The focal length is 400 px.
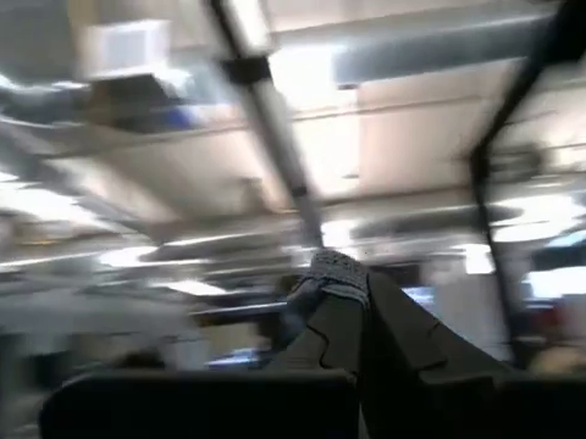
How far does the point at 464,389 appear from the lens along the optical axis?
0.045 metres

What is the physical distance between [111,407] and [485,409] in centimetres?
3.7

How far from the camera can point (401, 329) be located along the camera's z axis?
7.0 centimetres

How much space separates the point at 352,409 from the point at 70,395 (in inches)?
0.99

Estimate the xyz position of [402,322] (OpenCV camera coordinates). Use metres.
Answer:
(0.021, 0.019, 0.073)

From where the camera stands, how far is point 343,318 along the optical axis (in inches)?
2.93

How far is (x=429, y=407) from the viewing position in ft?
0.182

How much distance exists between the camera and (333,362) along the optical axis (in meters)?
0.059

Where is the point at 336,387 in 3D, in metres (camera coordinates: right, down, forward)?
(0.004, 0.015, 0.034)

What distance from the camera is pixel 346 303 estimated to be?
8.3 centimetres

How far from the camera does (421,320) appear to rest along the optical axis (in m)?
0.073

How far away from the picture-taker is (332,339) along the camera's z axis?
0.220 feet

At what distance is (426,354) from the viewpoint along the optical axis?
2.40 inches

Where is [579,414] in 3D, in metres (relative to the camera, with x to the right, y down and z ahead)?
(0.026, 0.018, 0.033)
